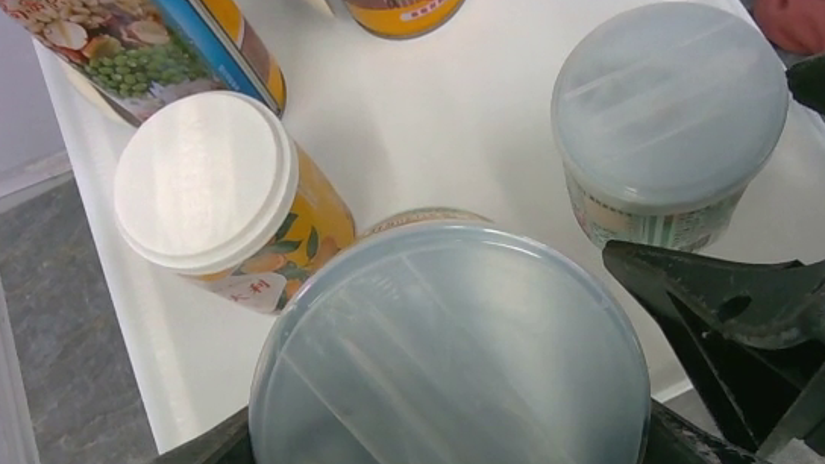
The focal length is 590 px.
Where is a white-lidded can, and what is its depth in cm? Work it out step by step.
Location: (671, 97)
Opposite edges: (553, 121), (782, 129)
Size in pixels = sqrt((782 - 553)^2 + (129 - 121)^2) = 229 px
Real size: about 6.4 cm
Distance = focal length * real size / size in pixels = 590 * 6.4 / 229 = 16.5 cm
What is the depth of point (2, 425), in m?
0.631
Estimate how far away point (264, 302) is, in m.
0.234
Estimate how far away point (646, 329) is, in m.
0.225
